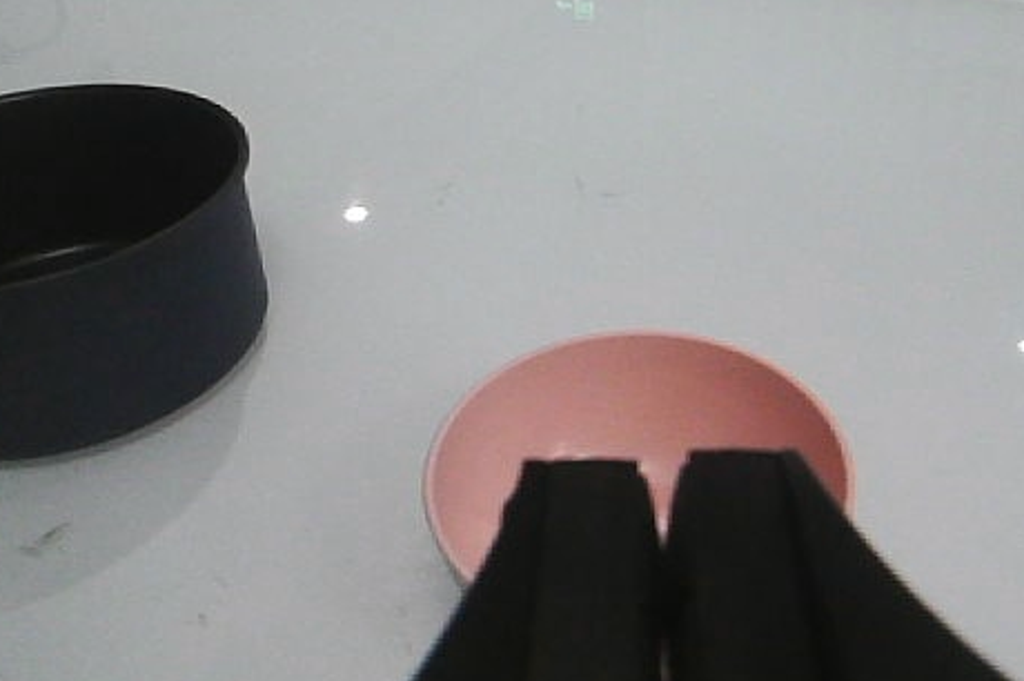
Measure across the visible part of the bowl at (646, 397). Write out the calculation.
Physical size ≈ 13.3 cm
Edges: (425, 477), (818, 402)
Size in the image = sqrt((818 - 425)^2 + (477 - 402)^2) = 400 px
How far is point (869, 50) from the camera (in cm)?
77.1
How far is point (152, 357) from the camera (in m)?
0.43
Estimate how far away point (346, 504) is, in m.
0.41
